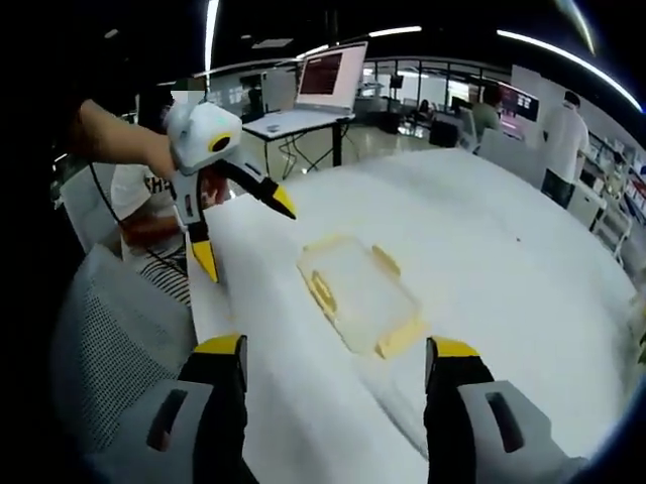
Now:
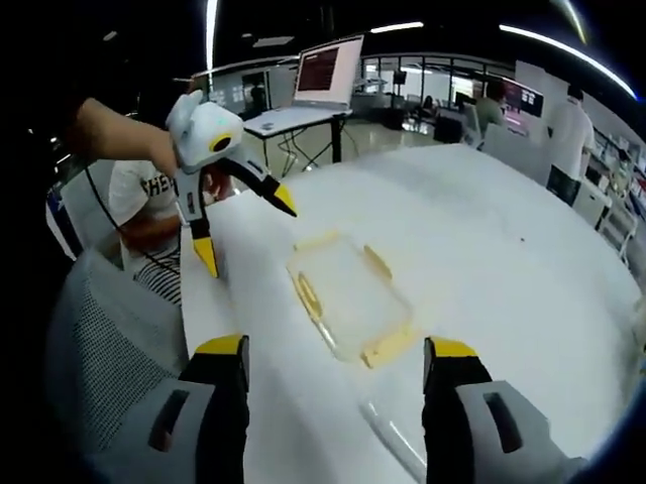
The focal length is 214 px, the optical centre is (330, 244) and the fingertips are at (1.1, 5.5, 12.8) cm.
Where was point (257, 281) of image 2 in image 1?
[255, 288]
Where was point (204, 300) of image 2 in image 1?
[204, 304]
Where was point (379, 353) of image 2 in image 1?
[390, 345]
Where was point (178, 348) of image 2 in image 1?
[185, 347]
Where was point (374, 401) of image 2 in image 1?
[388, 389]
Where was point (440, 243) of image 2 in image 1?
[442, 244]
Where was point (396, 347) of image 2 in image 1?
[406, 339]
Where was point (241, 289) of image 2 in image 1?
[241, 294]
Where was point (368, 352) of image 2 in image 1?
[382, 344]
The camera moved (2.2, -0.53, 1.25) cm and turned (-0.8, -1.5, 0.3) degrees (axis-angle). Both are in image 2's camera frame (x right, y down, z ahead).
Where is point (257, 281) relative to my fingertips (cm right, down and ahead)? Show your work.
Match in image 1: (255, 288)
Lens distortion: small
Corrected for the turn = (255, 288) rotated by (0.8, 1.5, -0.3) degrees = (262, 285)
Disparity in x = 262 - 257 = 5 px, too small to triangulate
Estimated depth ≈ 28.2 cm
Right of the camera ≈ -10.1 cm
Down from the camera ≈ 5.1 cm
From the fingertips = (right, down, depth) - fingertips = (-10.1, 5.1, 28.2) - (1.1, 5.5, 12.8) = (-11.2, -0.4, 15.4) cm
Would closing now pinch that exact spot? no
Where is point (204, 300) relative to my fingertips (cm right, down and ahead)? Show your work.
Match in image 1: (204, 304)
Lens distortion: too large to triangulate
Estimated depth ≈ 25.7 cm
Right of the camera ≈ -17.8 cm
Down from the camera ≈ 7.9 cm
From the fingertips = (right, down, depth) - fingertips = (-17.8, 7.9, 25.7) - (1.1, 5.5, 12.8) = (-18.9, 2.4, 12.9) cm
Would closing now pinch that exact spot? no
